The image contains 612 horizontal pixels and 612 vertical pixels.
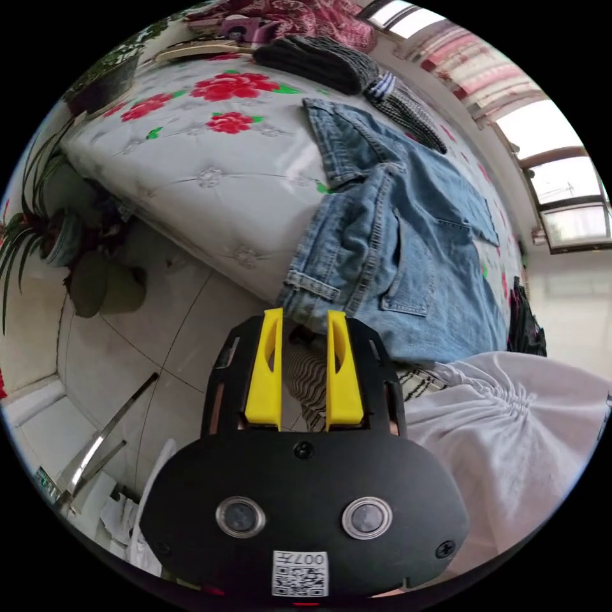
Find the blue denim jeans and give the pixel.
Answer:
[408,255]

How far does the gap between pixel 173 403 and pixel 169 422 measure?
0.176 meters

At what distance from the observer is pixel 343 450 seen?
4.6 centimetres

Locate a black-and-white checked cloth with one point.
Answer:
(408,115)

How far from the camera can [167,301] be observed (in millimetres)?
870

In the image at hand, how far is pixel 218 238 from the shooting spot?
8.62 inches

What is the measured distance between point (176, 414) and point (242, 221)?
4.279ft

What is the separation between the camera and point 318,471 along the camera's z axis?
41mm

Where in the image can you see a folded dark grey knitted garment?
[318,60]

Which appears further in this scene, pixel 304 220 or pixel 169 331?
pixel 169 331

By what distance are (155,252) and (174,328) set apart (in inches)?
19.49

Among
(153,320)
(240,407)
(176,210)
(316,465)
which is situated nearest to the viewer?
(316,465)

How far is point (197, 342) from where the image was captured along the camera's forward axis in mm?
931

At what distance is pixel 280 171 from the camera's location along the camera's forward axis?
0.222 m

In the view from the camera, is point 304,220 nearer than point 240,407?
No

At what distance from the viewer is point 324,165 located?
252 mm

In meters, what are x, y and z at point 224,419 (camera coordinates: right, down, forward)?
(-0.033, 0.042, 0.058)

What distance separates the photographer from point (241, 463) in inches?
1.62

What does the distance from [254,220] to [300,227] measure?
0.206 ft

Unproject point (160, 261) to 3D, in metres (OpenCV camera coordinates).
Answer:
(-0.903, -0.300, 0.845)
